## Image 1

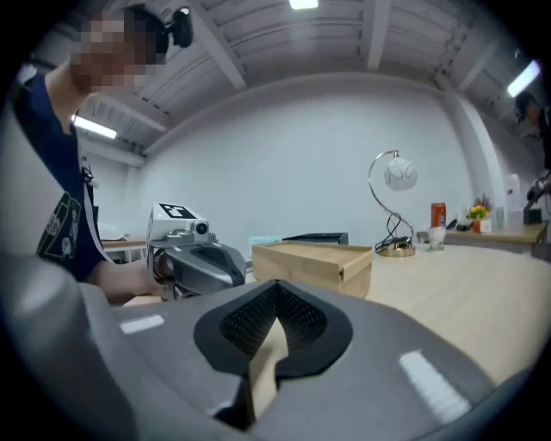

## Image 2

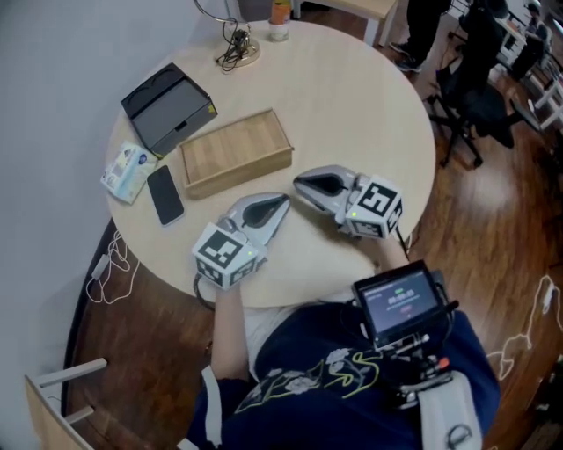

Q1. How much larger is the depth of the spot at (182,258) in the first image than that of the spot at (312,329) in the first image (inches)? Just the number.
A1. 1.9

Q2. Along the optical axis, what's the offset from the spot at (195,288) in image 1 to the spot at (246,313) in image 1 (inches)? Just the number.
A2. -1.4

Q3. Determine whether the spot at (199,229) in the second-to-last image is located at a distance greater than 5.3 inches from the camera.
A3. yes

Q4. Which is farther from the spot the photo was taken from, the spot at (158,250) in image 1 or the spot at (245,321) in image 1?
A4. spot at (158,250) in image 1

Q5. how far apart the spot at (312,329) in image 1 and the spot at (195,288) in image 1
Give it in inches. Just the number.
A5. 4.2

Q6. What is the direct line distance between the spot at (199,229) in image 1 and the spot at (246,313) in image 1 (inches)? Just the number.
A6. 5.7

